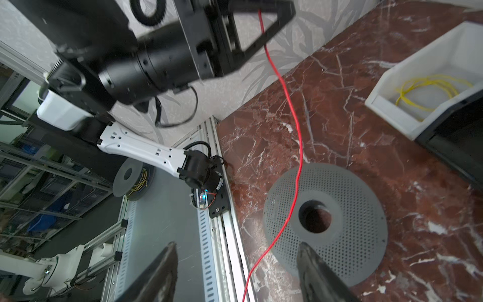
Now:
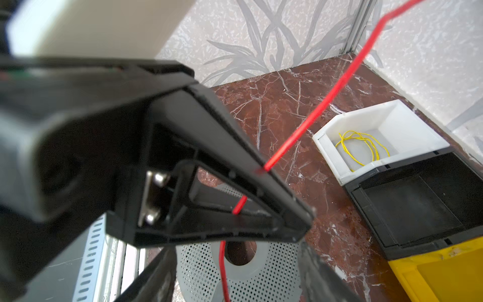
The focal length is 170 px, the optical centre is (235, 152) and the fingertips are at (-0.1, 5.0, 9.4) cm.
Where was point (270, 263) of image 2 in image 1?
[347, 225]
